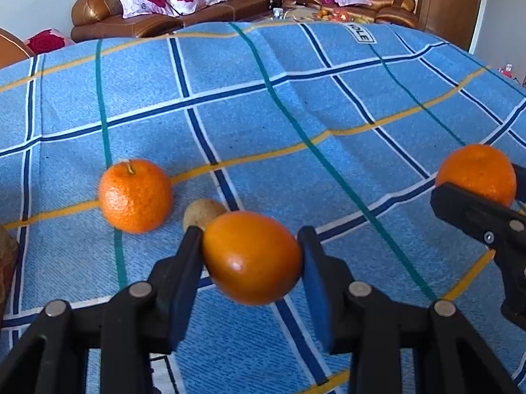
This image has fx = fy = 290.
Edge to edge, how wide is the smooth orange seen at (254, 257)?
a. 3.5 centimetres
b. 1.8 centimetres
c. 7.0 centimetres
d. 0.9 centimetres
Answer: a. 3.5 centimetres
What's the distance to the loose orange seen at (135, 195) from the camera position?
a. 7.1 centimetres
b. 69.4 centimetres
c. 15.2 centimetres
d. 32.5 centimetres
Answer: c. 15.2 centimetres
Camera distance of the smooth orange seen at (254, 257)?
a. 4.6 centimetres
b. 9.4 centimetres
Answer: b. 9.4 centimetres
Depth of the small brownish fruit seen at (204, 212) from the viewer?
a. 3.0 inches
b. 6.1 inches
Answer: b. 6.1 inches
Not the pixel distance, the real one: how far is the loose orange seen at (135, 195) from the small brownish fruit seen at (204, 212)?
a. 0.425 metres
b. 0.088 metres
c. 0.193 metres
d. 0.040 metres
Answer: d. 0.040 metres
